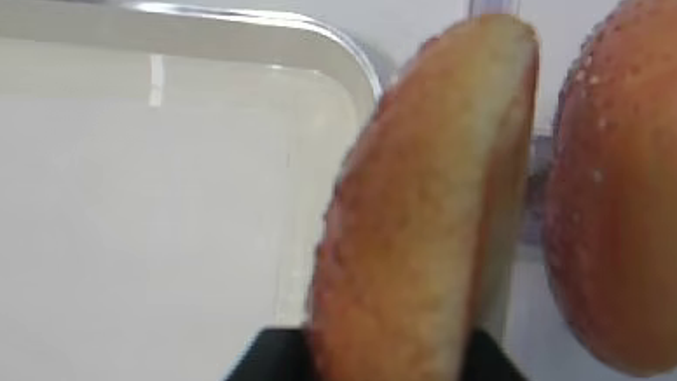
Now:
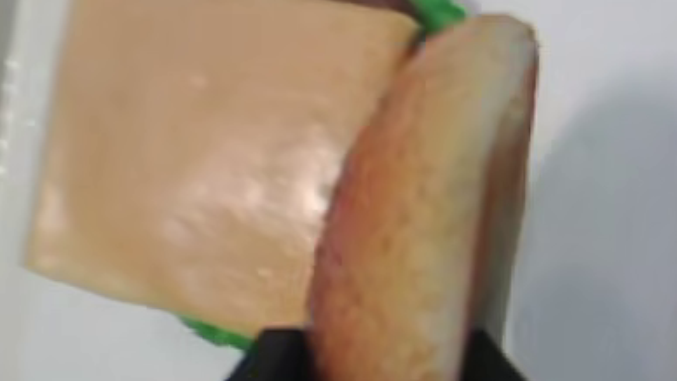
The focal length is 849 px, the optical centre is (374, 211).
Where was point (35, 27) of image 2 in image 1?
out of view
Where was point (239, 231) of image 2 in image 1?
out of view
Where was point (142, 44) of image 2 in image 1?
out of view
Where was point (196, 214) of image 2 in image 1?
out of view
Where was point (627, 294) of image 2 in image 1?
out of view
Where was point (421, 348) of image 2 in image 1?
moved
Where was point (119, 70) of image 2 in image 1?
out of view
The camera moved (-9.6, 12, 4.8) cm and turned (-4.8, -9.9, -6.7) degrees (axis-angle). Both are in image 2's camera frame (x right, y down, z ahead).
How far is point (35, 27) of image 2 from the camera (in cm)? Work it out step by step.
Match in image 1: out of view, so can't triangulate
Depth ≈ 28.0 cm
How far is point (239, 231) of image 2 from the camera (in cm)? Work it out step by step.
Match in image 1: out of view, so can't triangulate
Depth ≈ 20.2 cm
